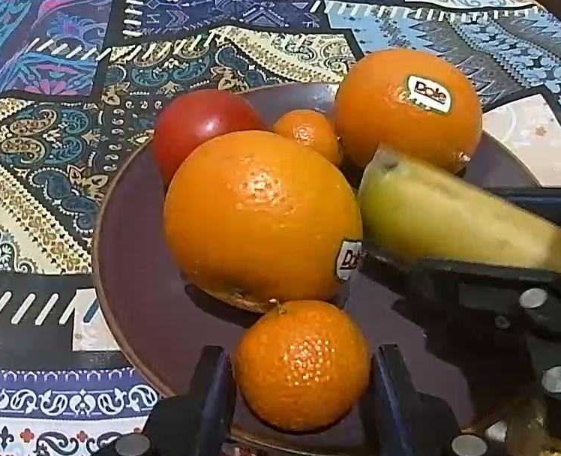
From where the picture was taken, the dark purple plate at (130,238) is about 17.2 cm away.
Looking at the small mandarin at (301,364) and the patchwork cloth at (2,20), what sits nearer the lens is the small mandarin.
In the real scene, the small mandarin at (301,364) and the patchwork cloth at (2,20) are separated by 33.9 cm, point to point.
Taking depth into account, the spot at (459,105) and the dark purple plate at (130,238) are 14.1 cm apart.
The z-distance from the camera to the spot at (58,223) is 18.1 cm.
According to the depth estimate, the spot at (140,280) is 16.1 cm from the camera.
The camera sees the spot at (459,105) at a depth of 17.4 cm.
